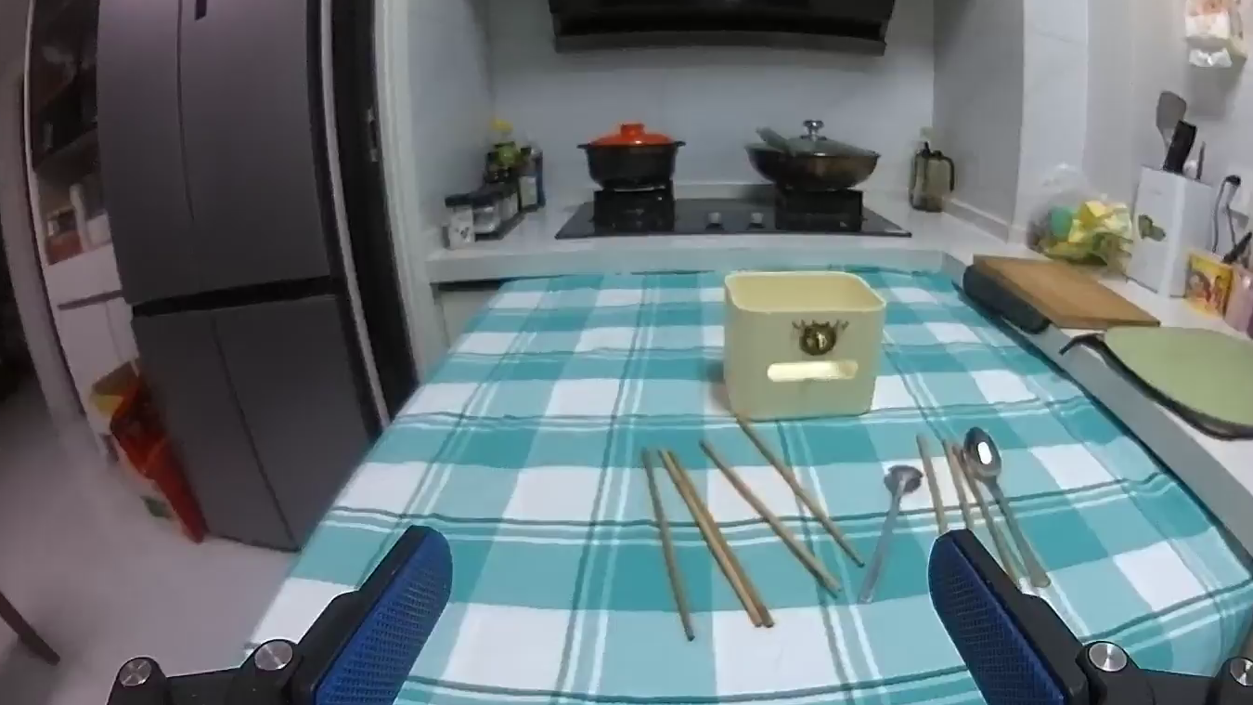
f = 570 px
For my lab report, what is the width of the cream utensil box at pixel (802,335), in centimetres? 16.4
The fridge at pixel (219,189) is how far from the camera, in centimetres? 88.6
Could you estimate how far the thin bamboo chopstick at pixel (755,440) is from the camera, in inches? 22.2
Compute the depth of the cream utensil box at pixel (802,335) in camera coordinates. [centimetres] 56.2
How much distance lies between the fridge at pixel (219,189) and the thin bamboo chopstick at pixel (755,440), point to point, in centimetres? 121.5
